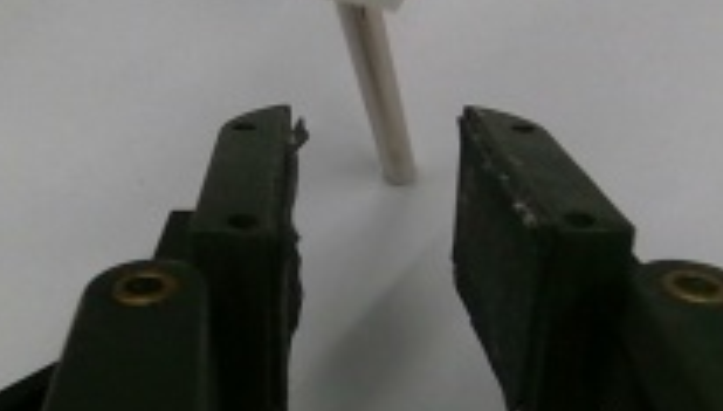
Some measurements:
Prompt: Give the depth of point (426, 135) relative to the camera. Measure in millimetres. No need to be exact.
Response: 147 millimeters

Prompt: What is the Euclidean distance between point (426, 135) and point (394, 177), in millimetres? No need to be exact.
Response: 12 millimeters

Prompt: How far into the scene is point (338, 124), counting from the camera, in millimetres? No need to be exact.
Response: 148 millimeters

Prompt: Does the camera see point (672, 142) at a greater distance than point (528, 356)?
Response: yes

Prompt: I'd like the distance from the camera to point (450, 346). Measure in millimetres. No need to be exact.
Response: 130 millimeters

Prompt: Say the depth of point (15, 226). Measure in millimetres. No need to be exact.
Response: 140 millimeters

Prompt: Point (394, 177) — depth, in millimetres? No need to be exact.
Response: 140 millimeters

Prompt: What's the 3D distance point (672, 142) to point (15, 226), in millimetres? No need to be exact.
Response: 125 millimeters

